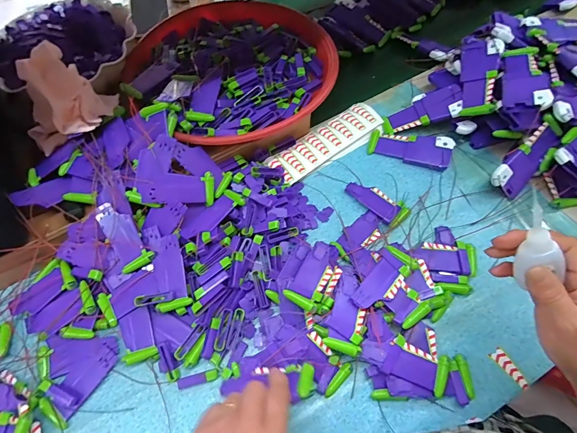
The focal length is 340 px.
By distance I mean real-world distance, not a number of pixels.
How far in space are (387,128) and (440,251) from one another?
0.22 meters

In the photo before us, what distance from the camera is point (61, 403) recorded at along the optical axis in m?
0.36

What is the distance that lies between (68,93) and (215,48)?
23.2 centimetres

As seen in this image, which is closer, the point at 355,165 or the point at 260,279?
the point at 260,279

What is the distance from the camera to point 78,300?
40.0cm

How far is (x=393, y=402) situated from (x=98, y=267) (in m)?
0.38

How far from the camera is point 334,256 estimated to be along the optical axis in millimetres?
438

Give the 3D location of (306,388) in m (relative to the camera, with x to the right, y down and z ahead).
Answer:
(0.016, 0.160, 0.313)

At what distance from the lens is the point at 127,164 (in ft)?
1.36

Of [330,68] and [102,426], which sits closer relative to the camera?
[102,426]

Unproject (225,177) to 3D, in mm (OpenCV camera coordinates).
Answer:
(-88, -53, 462)

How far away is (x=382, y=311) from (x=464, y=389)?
0.11m

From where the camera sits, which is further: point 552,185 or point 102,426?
point 552,185

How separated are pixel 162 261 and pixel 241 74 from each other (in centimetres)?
28.9

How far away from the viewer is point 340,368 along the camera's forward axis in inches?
14.96

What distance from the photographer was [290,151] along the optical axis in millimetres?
516

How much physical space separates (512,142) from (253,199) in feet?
1.27

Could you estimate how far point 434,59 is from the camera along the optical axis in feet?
2.05

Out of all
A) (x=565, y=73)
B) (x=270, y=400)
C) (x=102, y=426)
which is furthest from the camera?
(x=565, y=73)

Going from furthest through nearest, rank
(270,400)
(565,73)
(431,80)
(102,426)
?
(431,80) > (565,73) > (102,426) > (270,400)

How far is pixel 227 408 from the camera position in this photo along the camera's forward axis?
0.923 feet

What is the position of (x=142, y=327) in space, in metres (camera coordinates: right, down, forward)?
(-0.173, 0.132, 0.389)

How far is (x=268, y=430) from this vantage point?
26.1cm
